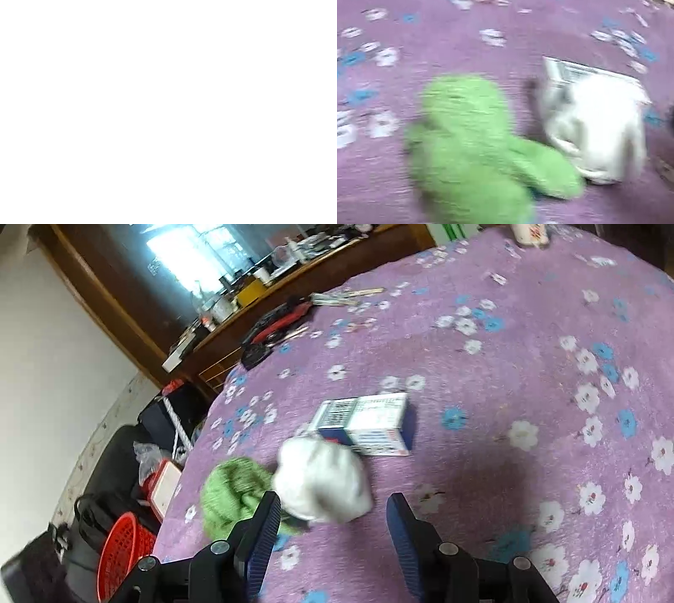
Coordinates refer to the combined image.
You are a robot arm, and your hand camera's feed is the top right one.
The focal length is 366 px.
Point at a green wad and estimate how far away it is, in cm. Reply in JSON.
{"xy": [477, 159], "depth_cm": 15.0}
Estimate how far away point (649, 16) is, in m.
0.491
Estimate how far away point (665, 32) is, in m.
0.451
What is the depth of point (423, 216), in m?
0.186
